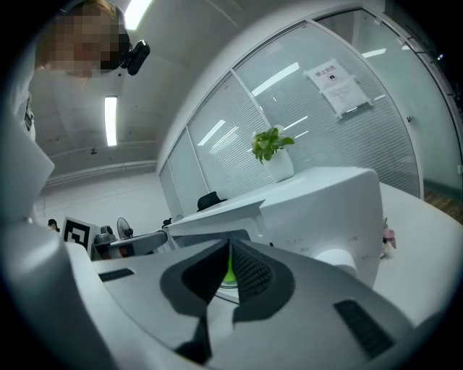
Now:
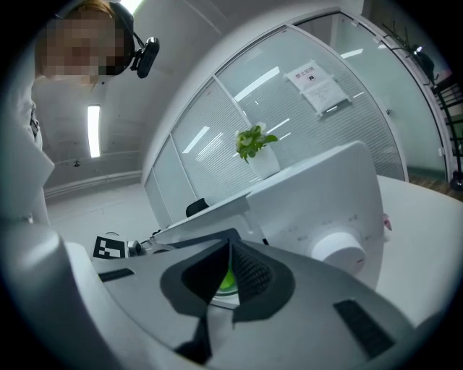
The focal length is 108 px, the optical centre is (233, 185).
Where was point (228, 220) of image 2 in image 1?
[239, 222]
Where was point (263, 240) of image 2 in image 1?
[270, 243]
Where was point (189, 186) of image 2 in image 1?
[202, 178]
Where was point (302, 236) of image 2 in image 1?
[304, 247]
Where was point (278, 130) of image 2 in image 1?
[296, 127]
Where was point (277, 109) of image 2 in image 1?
[296, 107]
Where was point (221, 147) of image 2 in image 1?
[236, 141]
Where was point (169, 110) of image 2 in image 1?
[186, 103]
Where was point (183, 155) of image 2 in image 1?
[198, 147]
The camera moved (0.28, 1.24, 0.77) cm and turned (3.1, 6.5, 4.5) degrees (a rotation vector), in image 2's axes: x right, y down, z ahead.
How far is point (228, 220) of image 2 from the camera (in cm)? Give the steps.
In image 1: (239, 222)
Lens distortion: small
Corrected for the turn = (239, 222) rotated by (-3.1, -6.5, -4.5) degrees = (230, 228)
Parallax in y = 228 - 220 = 8 px, too small to triangulate
Estimated depth ~ 13.1 cm
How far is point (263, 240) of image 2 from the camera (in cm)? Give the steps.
In image 1: (270, 243)
Lens distortion: too large to triangulate
Estimated depth ~ 11.6 cm
